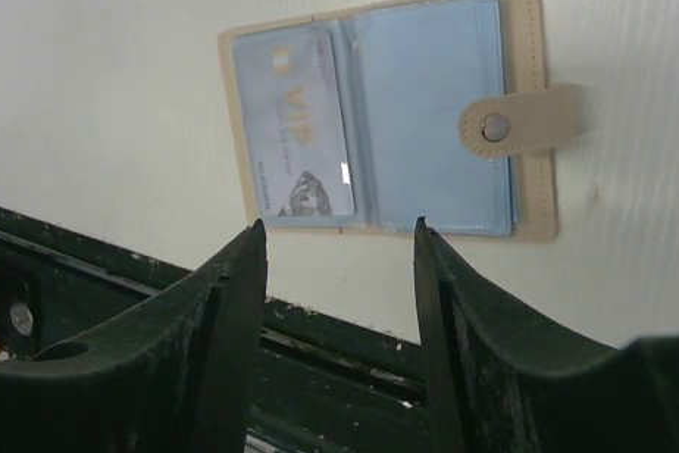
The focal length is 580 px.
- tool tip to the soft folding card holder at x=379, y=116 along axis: 0.098 m
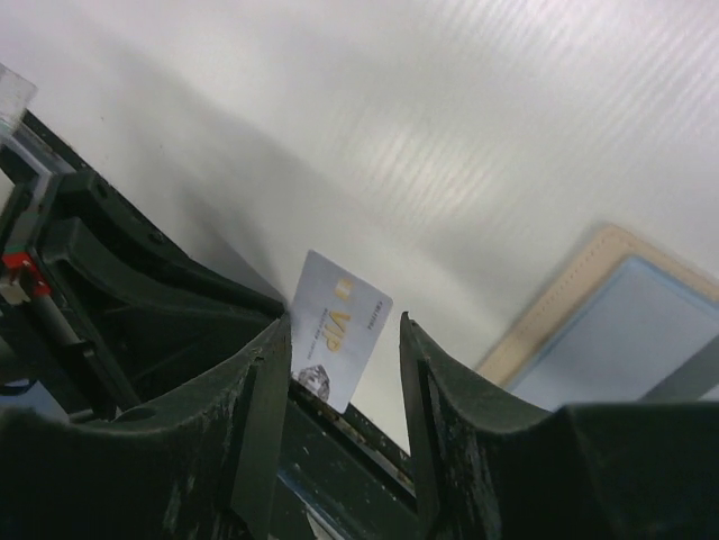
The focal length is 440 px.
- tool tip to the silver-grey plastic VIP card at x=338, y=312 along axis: 0.056 m
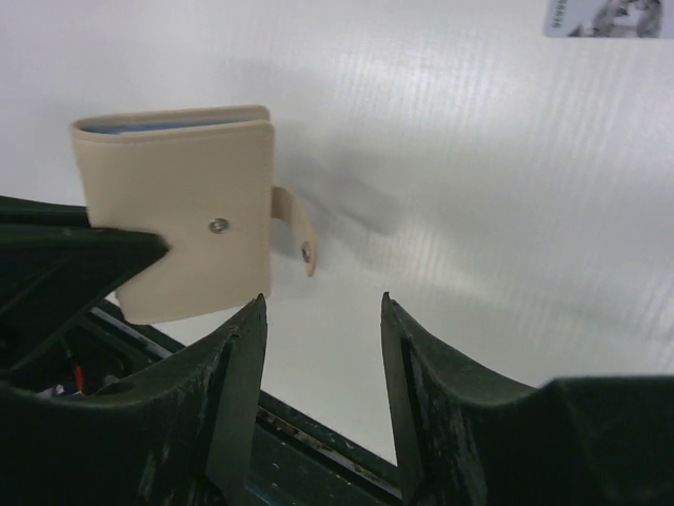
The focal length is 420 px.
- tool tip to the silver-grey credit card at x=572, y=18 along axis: 0.105 m
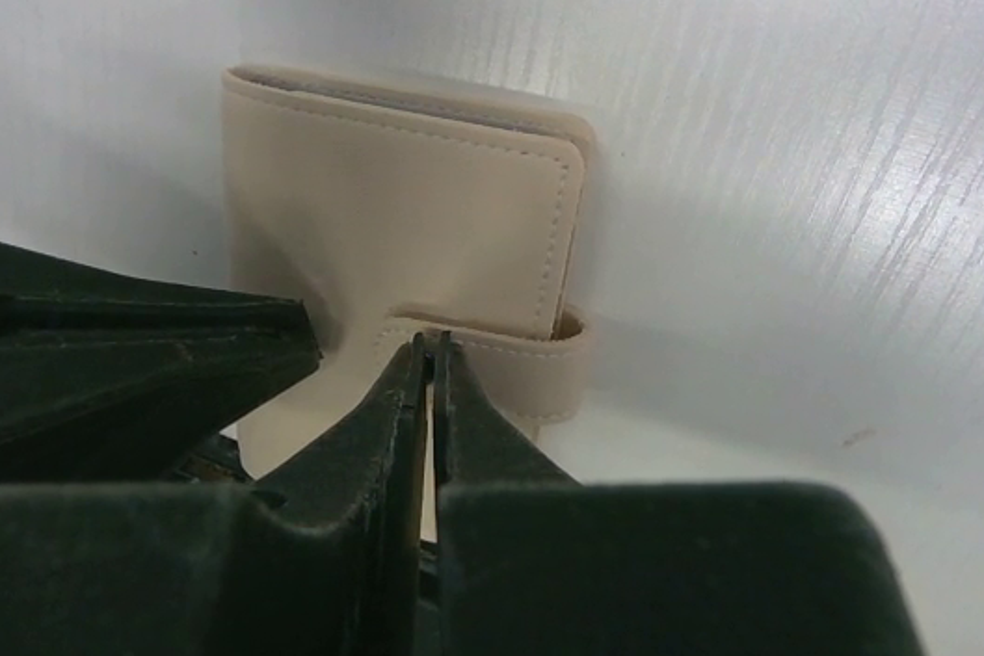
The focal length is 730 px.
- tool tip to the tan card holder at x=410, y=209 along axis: 0.021 m
